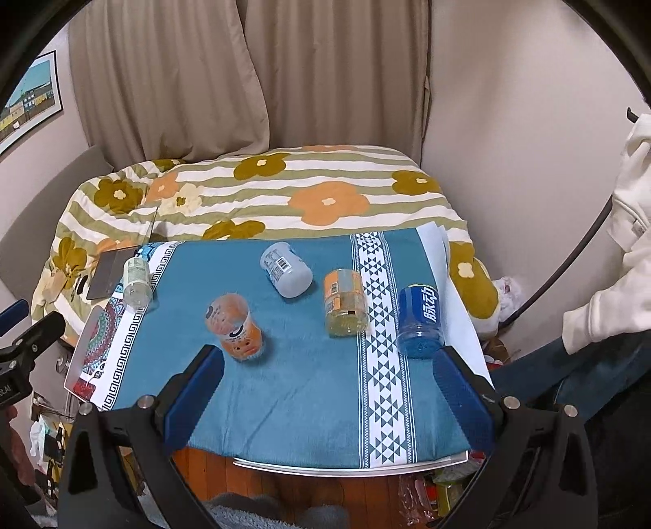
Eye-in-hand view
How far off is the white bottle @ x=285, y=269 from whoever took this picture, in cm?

About 36.8 centimeters.

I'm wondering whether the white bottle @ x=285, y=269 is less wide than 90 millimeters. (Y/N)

Y

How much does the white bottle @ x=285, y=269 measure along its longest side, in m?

My estimate is 0.092 meters.

